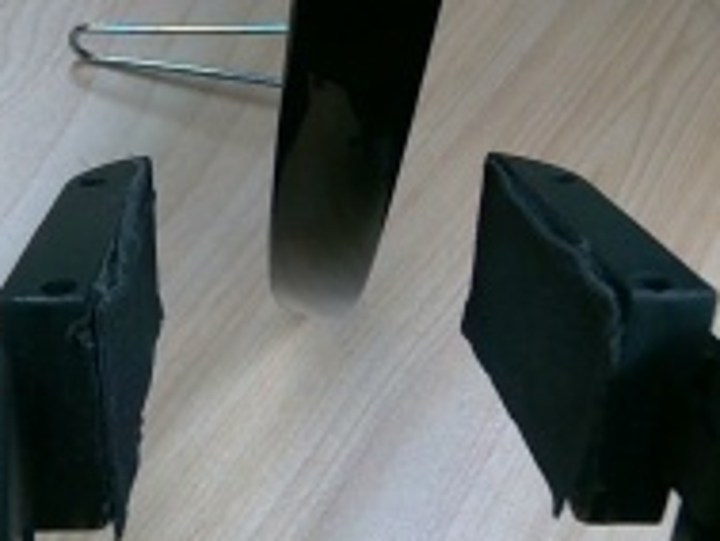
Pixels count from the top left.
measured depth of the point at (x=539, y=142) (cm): 25.3
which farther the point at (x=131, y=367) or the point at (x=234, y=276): point at (x=234, y=276)
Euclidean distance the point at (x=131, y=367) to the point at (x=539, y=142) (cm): 18.7
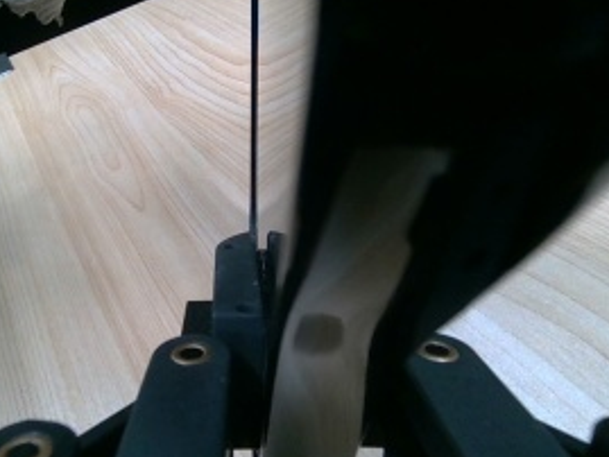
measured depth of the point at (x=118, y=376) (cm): 19.2
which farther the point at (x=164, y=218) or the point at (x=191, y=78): point at (x=191, y=78)
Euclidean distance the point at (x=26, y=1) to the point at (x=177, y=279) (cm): 13.3
